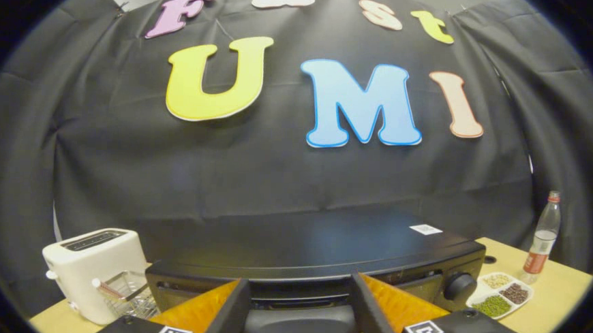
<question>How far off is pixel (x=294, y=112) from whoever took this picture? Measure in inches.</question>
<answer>23.3 inches</answer>
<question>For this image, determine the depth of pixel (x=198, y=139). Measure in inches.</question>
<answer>21.7 inches</answer>
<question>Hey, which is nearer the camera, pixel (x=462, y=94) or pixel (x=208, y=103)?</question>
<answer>pixel (x=208, y=103)</answer>
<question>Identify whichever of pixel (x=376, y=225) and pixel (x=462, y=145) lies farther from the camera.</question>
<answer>pixel (x=462, y=145)</answer>
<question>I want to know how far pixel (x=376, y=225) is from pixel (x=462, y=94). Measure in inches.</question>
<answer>31.7 inches</answer>
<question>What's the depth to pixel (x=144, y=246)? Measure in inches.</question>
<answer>19.8 inches</answer>
